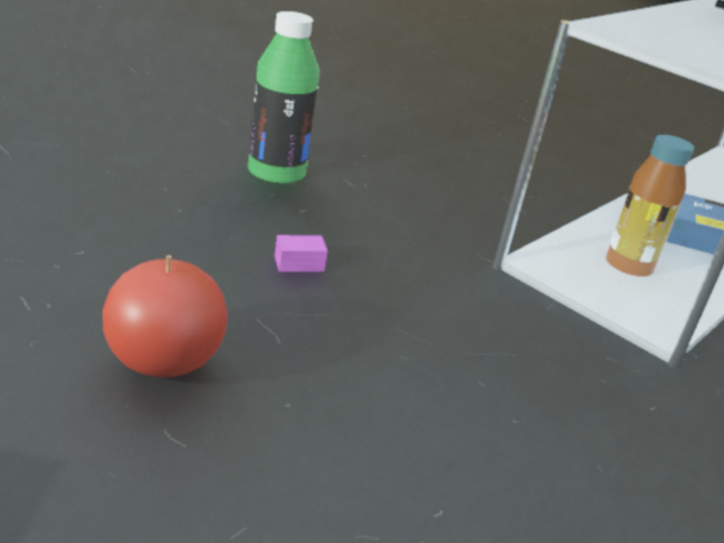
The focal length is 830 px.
The range from the camera to the block located at 300,253 is 62.6 centimetres.
Looking through the camera, the bottle located at 284,102 is about 71.8 centimetres away.
Of the surface at 258,162 and the surface at 173,266, the one farther from the camera is the surface at 258,162.
The block located at 300,253 and the bottle located at 284,102 sit about 16.3 centimetres from each other.
The estimated depth of the surface at 574,236 from the camera is 74.3 centimetres.
The distance from the camera to the surface at 15,455 comes out to 44.0 centimetres.
The photo places the surface at 643,130 at a depth of 104.5 centimetres.
Out of the surface at 717,185 and the surface at 474,403, closest to the camera is the surface at 474,403.
